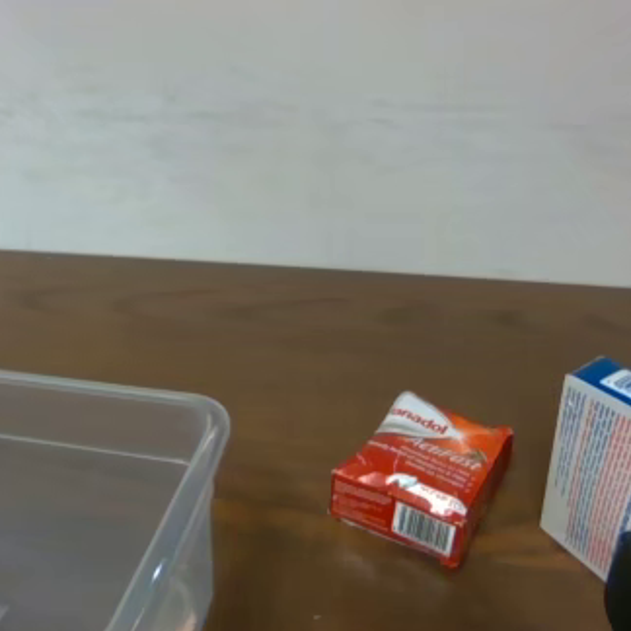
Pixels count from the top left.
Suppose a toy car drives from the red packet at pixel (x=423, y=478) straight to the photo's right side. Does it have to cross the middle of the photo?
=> no
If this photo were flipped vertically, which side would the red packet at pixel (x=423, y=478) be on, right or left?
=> right
